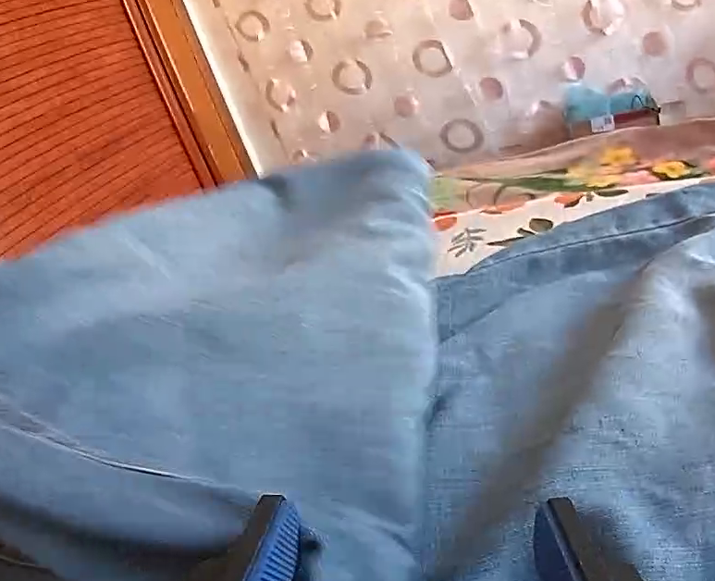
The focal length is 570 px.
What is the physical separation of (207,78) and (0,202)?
1.541 metres

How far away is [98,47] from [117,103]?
0.140 metres

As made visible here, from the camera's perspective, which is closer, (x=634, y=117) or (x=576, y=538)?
(x=576, y=538)

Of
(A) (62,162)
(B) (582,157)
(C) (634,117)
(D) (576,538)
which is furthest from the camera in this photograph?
(C) (634,117)

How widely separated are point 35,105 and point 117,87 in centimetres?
23.5

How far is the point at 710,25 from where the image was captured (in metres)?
1.514

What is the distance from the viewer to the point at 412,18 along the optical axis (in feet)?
6.202

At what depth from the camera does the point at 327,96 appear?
2.160 metres

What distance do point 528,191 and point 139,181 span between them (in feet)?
2.766

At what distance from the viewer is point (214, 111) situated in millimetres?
2215

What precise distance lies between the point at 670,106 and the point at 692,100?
8.7cm

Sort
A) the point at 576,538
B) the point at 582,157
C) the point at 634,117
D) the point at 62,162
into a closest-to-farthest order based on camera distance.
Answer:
the point at 576,538 → the point at 62,162 → the point at 582,157 → the point at 634,117

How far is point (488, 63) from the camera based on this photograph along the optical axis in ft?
6.224

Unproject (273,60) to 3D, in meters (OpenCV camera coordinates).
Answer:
(-0.346, -0.917, 2.142)

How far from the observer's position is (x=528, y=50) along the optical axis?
1.829m

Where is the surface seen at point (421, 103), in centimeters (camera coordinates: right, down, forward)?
(22.4, -70.3, 205.7)

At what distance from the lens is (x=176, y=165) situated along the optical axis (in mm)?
1274

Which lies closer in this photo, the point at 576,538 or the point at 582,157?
the point at 576,538

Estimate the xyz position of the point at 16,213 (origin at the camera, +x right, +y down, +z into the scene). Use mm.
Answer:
(-594, -151, 867)

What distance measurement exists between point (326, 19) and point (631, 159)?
1.314 metres

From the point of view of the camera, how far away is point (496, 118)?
6.533ft

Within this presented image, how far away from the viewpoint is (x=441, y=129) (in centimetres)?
208.2
